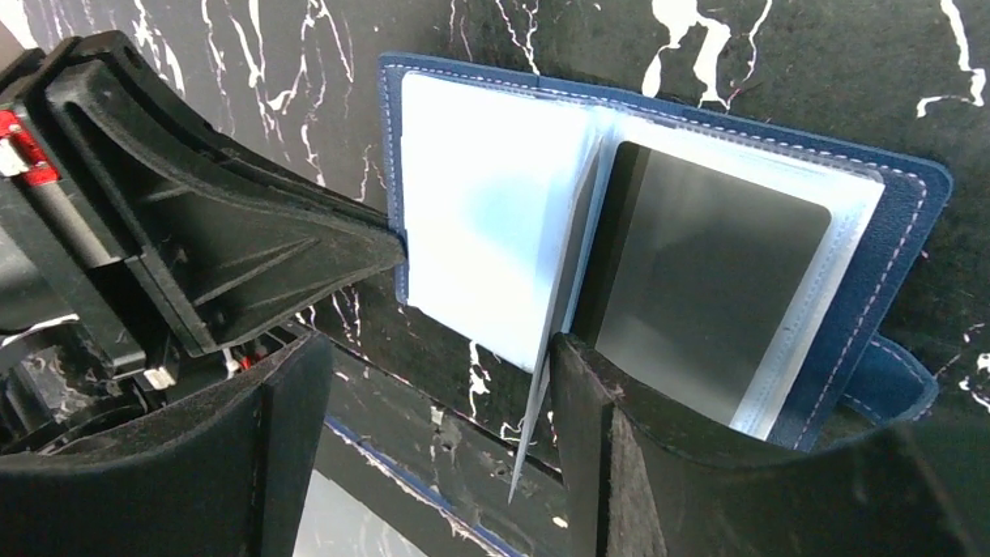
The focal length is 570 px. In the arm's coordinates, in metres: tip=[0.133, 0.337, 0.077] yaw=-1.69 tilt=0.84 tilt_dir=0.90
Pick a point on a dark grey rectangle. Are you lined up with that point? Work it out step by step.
Dark grey rectangle: pixel (708, 272)
Going straight down, the gripper lands at: (544, 281)
Gap right in the picture ≈ 0.048 m
Gap up in the picture ≈ 0.018 m
Picture right, in the arm's axes = (cos(yaw), sin(yaw)) = (cos(-1.69), sin(-1.69)) = (-0.119, -0.993)
Picture up, in the arm's axes = (-sin(yaw), cos(yaw)) = (0.993, -0.119)
Move = gap right * picture right + gap up * picture up = 0.048 * (-0.119, -0.993) + 0.018 * (0.993, -0.119) = (0.012, -0.050) m
Target = tip + move = (0.133, 0.337) + (0.012, -0.050) = (0.145, 0.287) m
Distance to move = sqrt(0.012^2 + (-0.050)^2) = 0.051 m
Lined up (within 0.02 m)? 0.051 >= 0.02, so no
